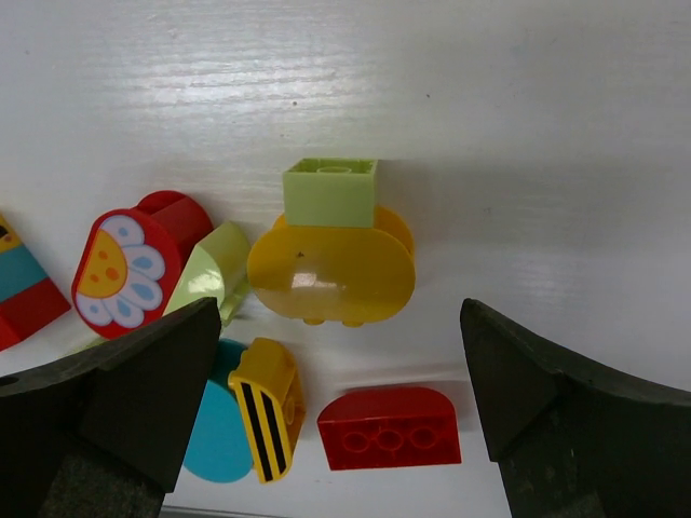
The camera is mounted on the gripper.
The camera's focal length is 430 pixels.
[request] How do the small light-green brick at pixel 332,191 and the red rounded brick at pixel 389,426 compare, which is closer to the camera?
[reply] the small light-green brick
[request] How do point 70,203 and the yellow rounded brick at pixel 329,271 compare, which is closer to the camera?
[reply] the yellow rounded brick at pixel 329,271
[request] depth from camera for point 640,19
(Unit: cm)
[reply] 14.3 centimeters
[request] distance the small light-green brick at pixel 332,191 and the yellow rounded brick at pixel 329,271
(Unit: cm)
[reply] 3.0 centimeters
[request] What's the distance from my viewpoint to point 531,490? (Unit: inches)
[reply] 3.6 inches
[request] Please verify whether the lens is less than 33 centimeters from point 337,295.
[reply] yes
